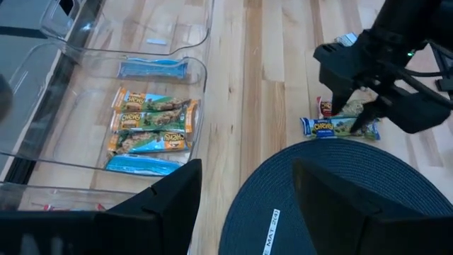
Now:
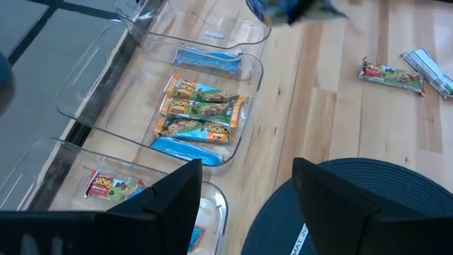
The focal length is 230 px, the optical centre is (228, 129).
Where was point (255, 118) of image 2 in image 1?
[210, 119]
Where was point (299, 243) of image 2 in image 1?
[272, 232]
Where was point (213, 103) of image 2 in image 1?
[165, 112]
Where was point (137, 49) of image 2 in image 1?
[76, 68]
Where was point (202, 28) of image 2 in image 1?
[143, 37]
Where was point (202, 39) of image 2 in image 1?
[145, 48]
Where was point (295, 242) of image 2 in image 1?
[267, 232]
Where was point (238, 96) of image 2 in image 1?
[190, 100]
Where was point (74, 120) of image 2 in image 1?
[13, 157]
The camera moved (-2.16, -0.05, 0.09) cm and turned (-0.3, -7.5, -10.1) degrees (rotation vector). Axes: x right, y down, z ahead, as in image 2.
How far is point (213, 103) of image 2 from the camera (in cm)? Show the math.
In image 1: (165, 112)
Lens distortion: small
With the camera's turn undone = (165, 112) rotated by (0.3, 7.5, 10.1) degrees = (200, 103)
Shift in x = 200 - 213 = -13 px
Pixels from centre = 200 - 228 = -28 px
Depth = (focal length × move right - pixels from centre × move ahead) / shift = (230 × (-2.16) - (-28) × 0.09) / (-13) = (-496.8 - (-2.52)) / (-13) = -494.28 / (-13) = 38.0 cm
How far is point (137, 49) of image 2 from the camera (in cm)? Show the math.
In image 1: (76, 68)
Lens distortion: small
With the camera's turn undone = (76, 68) rotated by (0.3, 7.5, 10.1) degrees = (128, 50)
Shift in x = 128 - 137 = -9 px, too small to triangulate
Estimated depth ≈ 46.5 cm
